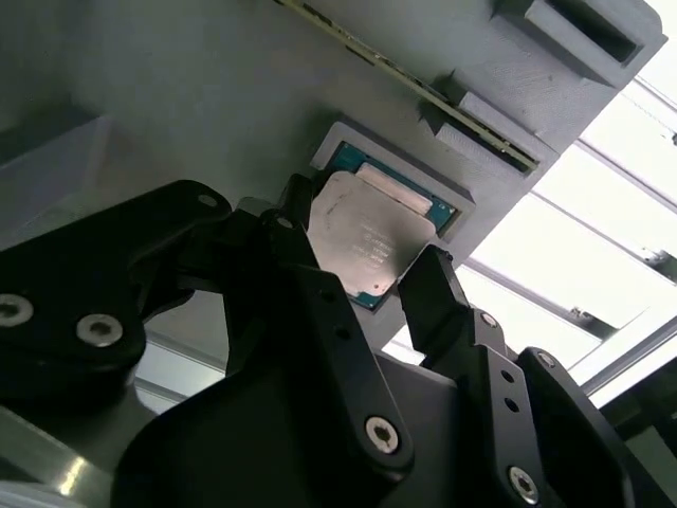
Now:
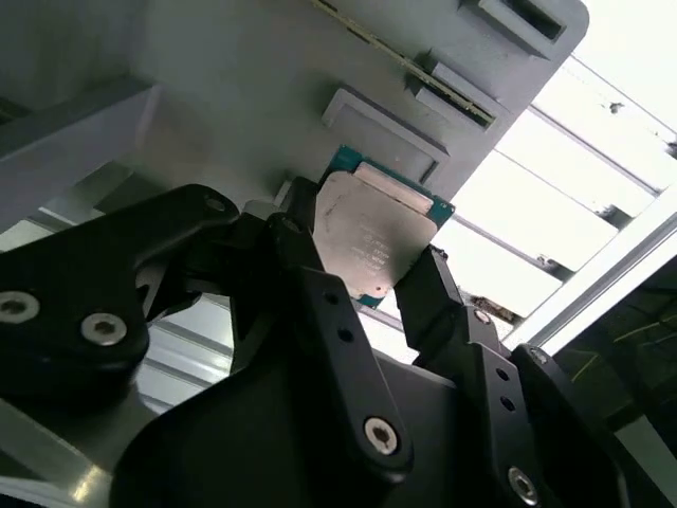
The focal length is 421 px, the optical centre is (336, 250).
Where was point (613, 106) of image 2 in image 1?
[675, 136]
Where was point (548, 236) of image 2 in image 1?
[587, 289]
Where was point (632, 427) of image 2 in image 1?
[641, 437]
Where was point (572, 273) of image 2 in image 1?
[615, 330]
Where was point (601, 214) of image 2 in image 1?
[651, 262]
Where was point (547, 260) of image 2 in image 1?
[582, 313]
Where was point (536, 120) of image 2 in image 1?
[581, 153]
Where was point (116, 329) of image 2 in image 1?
on the gripper
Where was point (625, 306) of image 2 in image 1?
hidden
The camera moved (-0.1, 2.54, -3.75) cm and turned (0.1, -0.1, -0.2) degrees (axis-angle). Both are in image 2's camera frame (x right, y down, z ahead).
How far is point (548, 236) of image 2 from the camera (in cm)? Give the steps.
Same point in image 1: (587, 289)
Lens distortion: small
With the camera's turn undone = (587, 289) rotated by (-0.1, 0.1, 0.2) degrees = (588, 291)
Disparity in y = 291 - 236 = 55 px
Pixels from centre = 291 - 250 = 41 px
Depth = (focal length * move down - pixels from centre * move ahead) / disparity = (421 * 2.54 - 41 * (-3.75)) / 55 = (1069.34 - (-153.75)) / 55 = 1223.09 / 55 = 22.2 cm
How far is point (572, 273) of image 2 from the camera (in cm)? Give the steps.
Same point in image 1: (615, 330)
Lens distortion: small
With the camera's turn undone = (615, 330) rotated by (-0.1, 0.1, 0.2) degrees = (616, 332)
Disparity in y = 332 - 273 = 59 px
Pixels from centre = 332 - 250 = 82 px
Depth = (focal length * move down - pixels from centre * move ahead) / disparity = (421 * 2.54 - 82 * (-3.75)) / 59 = (1069.34 - (-307.5)) / 59 = 1376.84 / 59 = 23.3 cm
